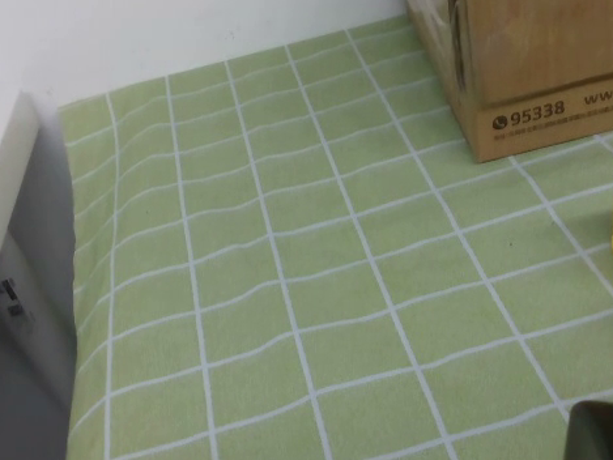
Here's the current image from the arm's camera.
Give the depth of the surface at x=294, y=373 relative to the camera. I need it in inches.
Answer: 14 in
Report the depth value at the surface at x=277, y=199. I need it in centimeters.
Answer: 48 cm
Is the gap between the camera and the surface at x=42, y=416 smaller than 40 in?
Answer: Yes
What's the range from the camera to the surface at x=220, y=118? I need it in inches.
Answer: 22 in
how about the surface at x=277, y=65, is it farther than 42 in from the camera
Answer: No
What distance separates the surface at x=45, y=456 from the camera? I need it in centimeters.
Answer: 79 cm
